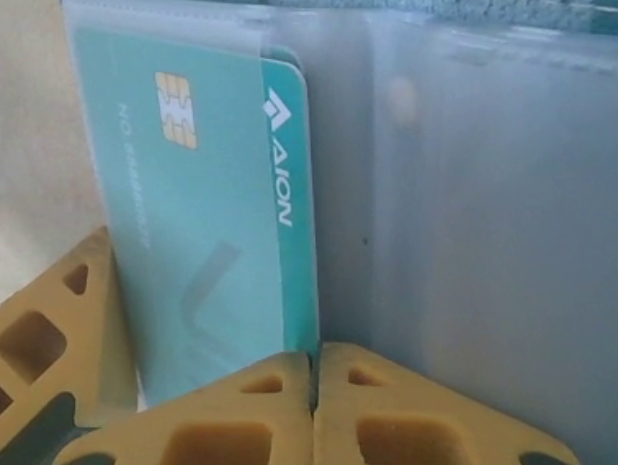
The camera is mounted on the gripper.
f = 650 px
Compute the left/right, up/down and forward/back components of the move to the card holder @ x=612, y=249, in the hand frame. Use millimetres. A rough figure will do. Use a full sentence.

The arm brings its fingertips to the card holder @ x=612, y=249 by translating the gripper 30 mm to the right, 34 mm up and 14 mm back.

